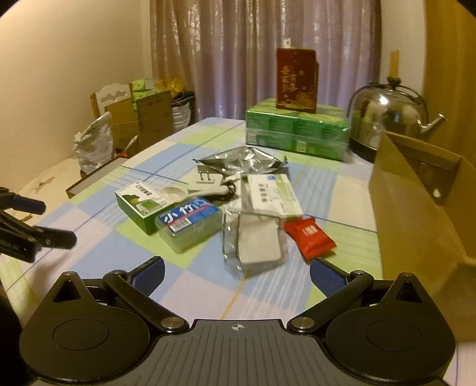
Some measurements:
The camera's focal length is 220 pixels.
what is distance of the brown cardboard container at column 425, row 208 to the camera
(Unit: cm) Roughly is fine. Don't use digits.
Sixteen centimetres.
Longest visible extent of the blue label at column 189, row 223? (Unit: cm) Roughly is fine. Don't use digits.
Seven centimetres.
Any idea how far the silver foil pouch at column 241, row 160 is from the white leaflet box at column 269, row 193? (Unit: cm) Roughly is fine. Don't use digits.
Eleven centimetres.
